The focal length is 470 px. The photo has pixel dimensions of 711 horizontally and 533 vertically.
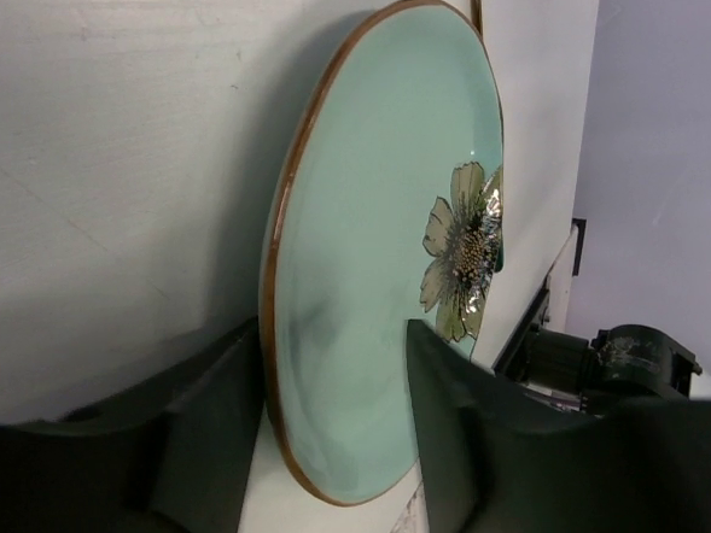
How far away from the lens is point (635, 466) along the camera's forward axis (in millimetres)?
34

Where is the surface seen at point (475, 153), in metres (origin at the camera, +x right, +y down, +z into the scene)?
(0.063, -0.059, 0.248)

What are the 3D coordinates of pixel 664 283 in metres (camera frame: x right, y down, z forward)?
(0.458, 0.026, 0.694)

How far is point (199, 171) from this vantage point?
11.8 centimetres

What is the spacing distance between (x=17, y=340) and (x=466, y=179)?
0.21 m

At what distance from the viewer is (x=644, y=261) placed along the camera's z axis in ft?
2.29

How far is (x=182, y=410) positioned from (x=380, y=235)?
0.13 meters

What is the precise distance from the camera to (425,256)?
0.765 feet

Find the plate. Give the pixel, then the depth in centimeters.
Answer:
[383, 255], 19.8 centimeters

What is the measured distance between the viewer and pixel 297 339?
0.507 ft

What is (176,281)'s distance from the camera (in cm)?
11.8

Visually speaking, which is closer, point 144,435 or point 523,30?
point 144,435

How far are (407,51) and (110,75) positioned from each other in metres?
0.11

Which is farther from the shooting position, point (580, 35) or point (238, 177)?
point (580, 35)

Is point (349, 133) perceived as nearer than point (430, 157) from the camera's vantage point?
Yes

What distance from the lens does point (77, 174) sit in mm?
93

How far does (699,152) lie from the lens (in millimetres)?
611

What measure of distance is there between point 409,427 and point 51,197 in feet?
0.64
